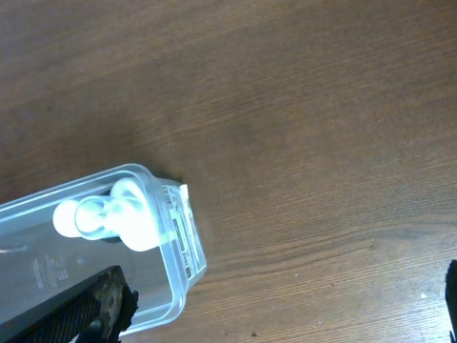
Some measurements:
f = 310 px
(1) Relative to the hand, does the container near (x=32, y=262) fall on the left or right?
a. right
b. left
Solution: b. left
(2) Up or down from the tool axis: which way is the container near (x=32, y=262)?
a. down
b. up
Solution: a. down
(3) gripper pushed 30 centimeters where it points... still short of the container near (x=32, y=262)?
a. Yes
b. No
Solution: b. No
